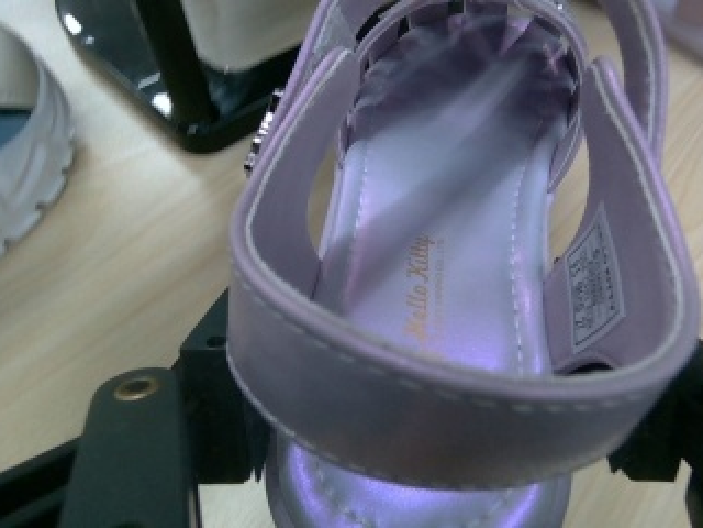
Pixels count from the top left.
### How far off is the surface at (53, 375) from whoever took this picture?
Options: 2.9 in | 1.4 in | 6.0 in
6.0 in

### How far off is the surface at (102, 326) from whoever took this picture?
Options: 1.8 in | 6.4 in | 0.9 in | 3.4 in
6.4 in

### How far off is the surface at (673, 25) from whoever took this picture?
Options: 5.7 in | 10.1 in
10.1 in

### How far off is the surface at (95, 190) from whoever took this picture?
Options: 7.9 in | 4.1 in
7.9 in

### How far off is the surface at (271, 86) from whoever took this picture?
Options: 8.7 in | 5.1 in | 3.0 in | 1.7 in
8.7 in

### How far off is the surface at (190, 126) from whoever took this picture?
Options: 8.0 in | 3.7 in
8.0 in

